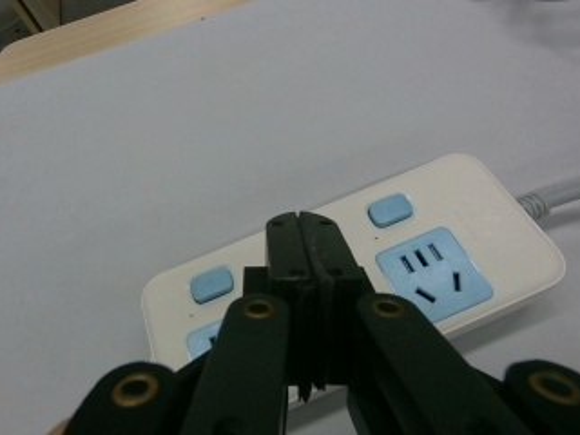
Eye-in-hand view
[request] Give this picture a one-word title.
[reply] Outlets
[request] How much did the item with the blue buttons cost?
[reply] I can't tell its price from a photo.
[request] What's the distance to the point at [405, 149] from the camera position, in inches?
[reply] 9.0 inches
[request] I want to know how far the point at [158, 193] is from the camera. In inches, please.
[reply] 9.1 inches
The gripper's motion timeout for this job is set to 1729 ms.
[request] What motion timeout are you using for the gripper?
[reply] The motion timeout is 1729 ms.
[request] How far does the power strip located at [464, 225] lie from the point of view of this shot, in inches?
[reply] 6.7 inches
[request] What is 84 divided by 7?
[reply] 84 divided by 7 is 12.
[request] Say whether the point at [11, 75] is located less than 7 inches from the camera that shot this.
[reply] no
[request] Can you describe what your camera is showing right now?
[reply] My black gripper is in front of a white power strip with blue sockets and switches, lying on a pale surface with a wooden-looking edge in the far corner.
